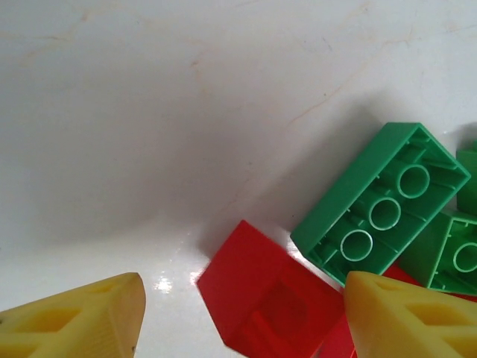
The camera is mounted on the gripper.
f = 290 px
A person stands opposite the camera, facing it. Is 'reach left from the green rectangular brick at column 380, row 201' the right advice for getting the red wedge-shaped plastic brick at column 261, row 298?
No
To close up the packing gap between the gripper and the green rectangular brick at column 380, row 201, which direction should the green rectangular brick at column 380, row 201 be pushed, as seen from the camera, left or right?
Left
